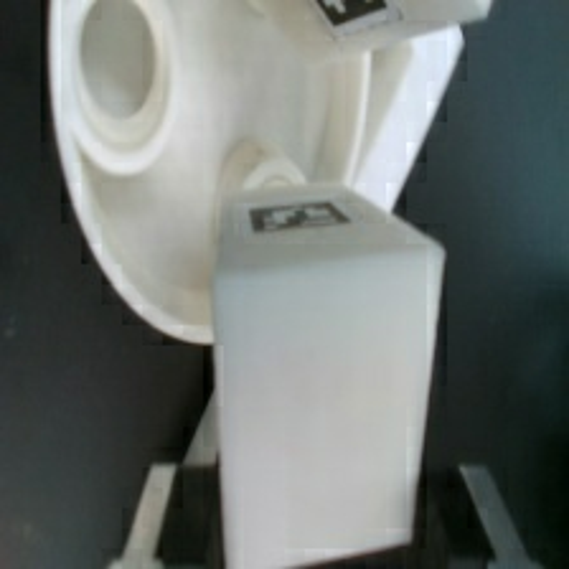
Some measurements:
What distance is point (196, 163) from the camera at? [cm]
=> 14.7
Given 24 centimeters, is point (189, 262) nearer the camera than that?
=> yes
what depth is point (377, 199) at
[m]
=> 0.162
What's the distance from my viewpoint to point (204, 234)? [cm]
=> 15.1
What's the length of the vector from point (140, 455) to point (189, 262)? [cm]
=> 5.9
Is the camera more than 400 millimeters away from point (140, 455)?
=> no
